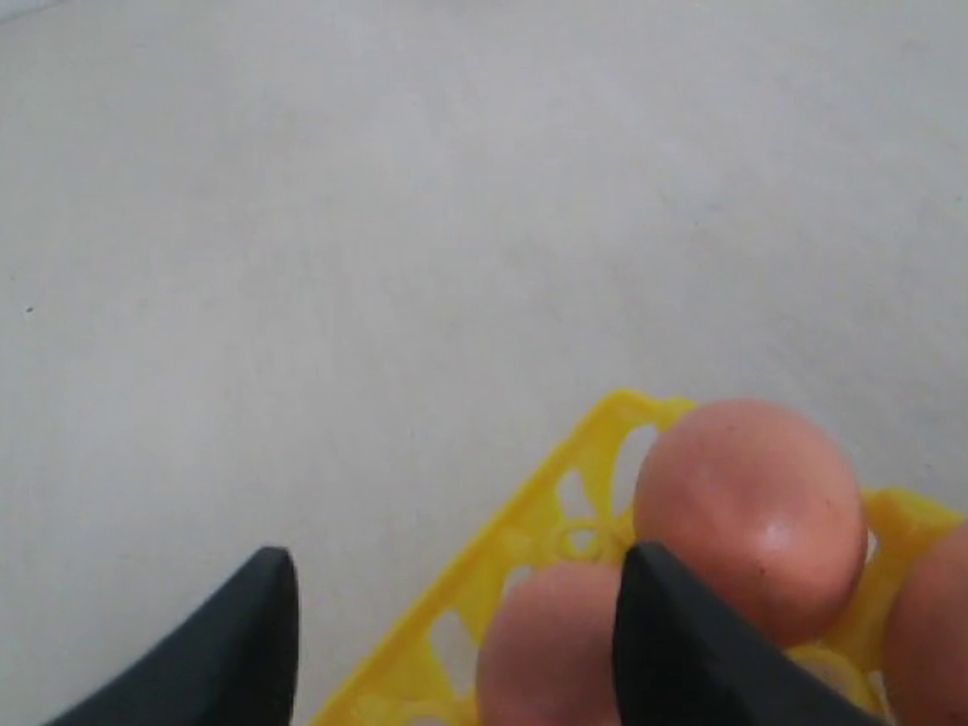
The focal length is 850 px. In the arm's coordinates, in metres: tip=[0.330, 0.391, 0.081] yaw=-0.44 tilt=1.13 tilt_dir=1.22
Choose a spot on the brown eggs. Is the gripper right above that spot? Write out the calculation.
Brown eggs: at (553, 692)
Spot straight below the gripper: (476, 710)
Gap right in the picture ≈ 0.012 m
Gap up in the picture ≈ 0.000 m
Picture right, in the arm's axes = (cos(yaw), sin(yaw)) = (cos(-0.44), sin(-0.44)) = (0.905, -0.426)
Picture up, in the arm's axes = (-sin(yaw), cos(yaw)) = (0.426, 0.905)
Move = gap right × picture right + gap up × picture up = 0.012 × (0.905, -0.426) + 0.000 × (0.426, 0.905) = (0.011, -0.005) m
Target = tip + move = (0.330, 0.391) + (0.011, -0.005) = (0.341, 0.386) m
Distance to move = √(0.011² + (-0.005)²) = 0.012 m
Lined up (within 0.02 m)? 0.012 < 0.02, so yes
